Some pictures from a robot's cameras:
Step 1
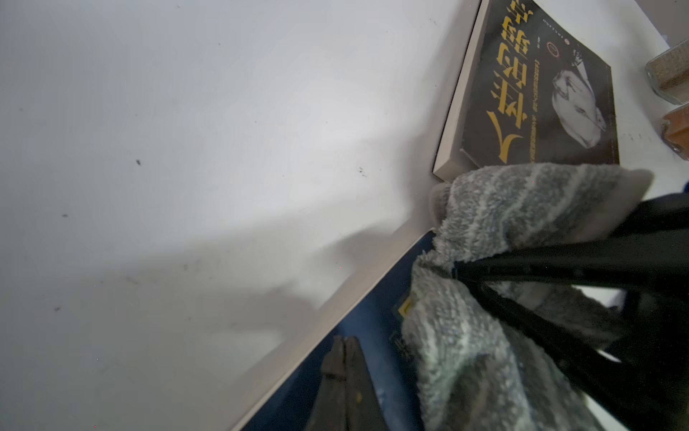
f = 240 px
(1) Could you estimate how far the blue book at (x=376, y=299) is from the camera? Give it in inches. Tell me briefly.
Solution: It's roughly 4.4 inches from the lens.
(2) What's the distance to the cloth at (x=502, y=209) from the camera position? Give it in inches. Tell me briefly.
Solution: 3.8 inches.
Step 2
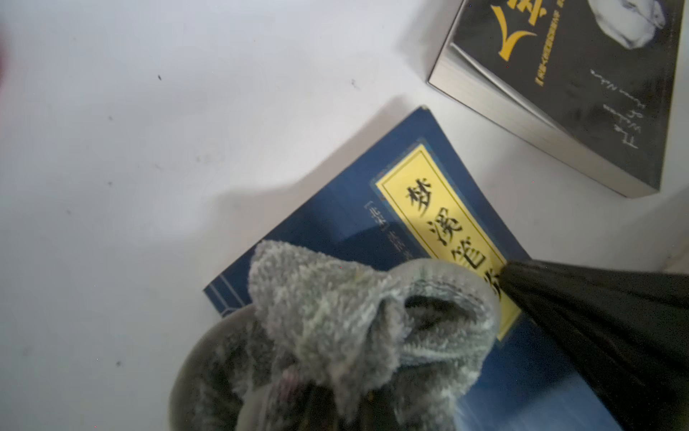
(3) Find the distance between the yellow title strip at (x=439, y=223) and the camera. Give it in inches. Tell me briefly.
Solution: The yellow title strip at (x=439, y=223) sits about 4.7 inches away.
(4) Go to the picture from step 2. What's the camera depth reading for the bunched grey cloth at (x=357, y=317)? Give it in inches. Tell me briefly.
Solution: I'd estimate 2.6 inches.
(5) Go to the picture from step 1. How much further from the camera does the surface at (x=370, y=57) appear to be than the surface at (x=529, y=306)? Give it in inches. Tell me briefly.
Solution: 2.3 inches behind.
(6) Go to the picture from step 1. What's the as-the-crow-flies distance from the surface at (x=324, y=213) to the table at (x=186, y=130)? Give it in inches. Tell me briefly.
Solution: My estimate is 2.9 inches.
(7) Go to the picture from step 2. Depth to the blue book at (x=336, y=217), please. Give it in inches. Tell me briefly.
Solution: Roughly 4.4 inches from the viewpoint.
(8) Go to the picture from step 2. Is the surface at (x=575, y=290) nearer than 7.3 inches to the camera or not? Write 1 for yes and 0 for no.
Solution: 1
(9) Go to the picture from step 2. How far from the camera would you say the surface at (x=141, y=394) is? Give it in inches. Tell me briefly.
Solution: Close to 3.9 inches.
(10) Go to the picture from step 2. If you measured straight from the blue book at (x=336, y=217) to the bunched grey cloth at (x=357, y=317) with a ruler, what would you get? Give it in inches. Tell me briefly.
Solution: approx 2.1 inches
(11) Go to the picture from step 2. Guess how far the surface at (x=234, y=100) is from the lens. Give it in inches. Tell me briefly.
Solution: Somewhere near 4.9 inches.
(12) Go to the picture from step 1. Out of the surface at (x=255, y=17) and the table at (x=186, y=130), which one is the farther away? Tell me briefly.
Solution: The surface at (x=255, y=17) is the farther one.
